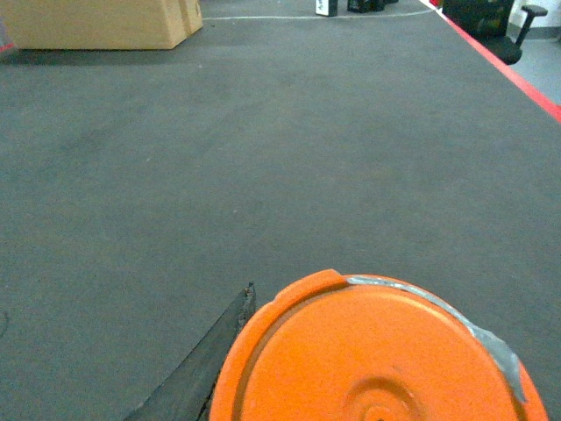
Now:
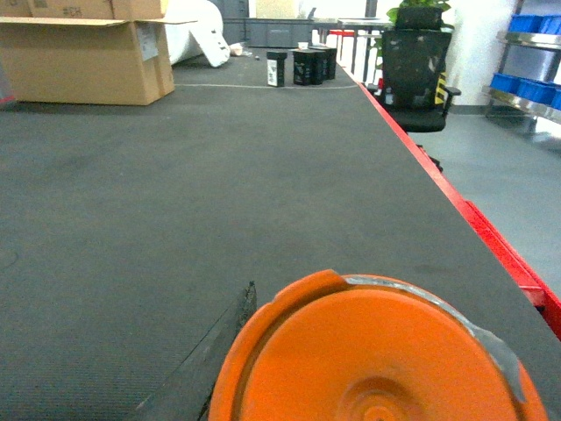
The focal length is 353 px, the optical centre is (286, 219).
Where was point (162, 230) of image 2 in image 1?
[218, 267]
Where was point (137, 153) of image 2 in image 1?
[166, 122]
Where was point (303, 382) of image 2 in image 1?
moved
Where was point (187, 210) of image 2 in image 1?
[249, 226]
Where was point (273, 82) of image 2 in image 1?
[324, 11]
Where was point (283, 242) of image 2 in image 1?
hidden
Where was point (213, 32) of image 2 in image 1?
out of view
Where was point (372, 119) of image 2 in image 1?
[470, 60]
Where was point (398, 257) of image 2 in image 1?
out of view
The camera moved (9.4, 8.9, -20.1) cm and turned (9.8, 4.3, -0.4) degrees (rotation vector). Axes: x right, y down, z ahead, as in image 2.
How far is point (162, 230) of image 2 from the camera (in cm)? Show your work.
In image 1: (218, 267)
Lens distortion: small
Without the rotation = (218, 267) rotated by (-9.8, -4.3, 0.4) degrees = (186, 331)
Shift in y = 331 − 230 = 101 px
Pixels from centre = 331 − 219 = 112 px
Depth = (focal length × move down − pixels from centre × move ahead) / shift = (353 × 8.9 − 112 × (-20.1)) / 101 = (3141.7 − (-2251.2)) / 101 = 5392.9 / 101 = 53.4 cm
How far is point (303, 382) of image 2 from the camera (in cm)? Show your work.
In image 1: it moved, so can't triangulate
Depth by eye ≈ 6.8 cm
